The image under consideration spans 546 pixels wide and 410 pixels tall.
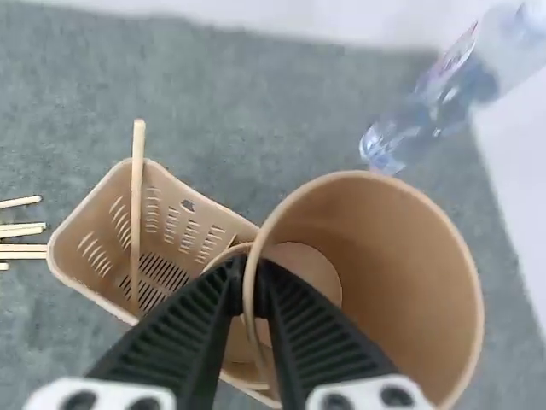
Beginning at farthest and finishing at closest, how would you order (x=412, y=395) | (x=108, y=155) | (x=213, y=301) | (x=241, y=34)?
(x=241, y=34) > (x=108, y=155) > (x=213, y=301) > (x=412, y=395)

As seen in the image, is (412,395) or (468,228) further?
(468,228)

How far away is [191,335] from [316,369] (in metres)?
0.031

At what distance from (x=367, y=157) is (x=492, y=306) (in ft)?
0.719

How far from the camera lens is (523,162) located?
48.9 cm

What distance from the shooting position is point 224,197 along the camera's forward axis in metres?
0.388

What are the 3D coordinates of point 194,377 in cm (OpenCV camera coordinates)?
(-1.6, 3.7, 8.2)

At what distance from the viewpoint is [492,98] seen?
332 mm

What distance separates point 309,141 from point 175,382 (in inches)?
15.10

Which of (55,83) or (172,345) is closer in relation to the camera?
(172,345)

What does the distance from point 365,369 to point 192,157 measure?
1.099 ft

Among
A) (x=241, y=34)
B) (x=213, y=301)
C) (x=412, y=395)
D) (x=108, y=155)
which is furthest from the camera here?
(x=241, y=34)

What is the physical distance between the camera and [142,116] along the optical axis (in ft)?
1.297

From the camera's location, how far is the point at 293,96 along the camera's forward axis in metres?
0.459

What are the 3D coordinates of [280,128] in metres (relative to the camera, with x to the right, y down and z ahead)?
(0.012, -0.084, 0.438)

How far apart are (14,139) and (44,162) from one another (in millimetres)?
34

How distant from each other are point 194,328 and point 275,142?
13.67 inches

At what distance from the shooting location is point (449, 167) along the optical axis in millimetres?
493

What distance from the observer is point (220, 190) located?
0.390 m

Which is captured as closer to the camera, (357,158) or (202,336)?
(202,336)

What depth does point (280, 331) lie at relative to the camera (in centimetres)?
10.0

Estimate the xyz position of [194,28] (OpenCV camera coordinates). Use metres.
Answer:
(-0.087, -0.202, 0.452)

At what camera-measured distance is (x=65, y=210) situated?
344 mm
